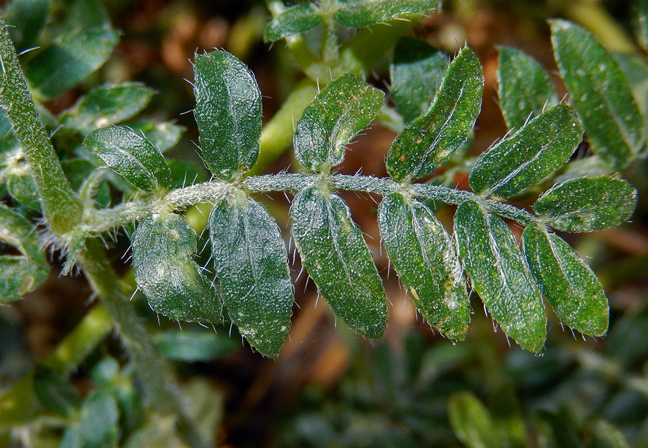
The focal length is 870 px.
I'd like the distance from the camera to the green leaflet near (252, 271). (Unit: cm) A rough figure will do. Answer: 5cm.
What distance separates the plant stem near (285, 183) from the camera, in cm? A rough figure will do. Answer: 5cm.
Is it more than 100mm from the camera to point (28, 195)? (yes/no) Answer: No.
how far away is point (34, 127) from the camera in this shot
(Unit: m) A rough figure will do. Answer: 0.05m.
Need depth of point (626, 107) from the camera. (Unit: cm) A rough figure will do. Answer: 6cm.
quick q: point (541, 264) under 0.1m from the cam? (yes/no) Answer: Yes.
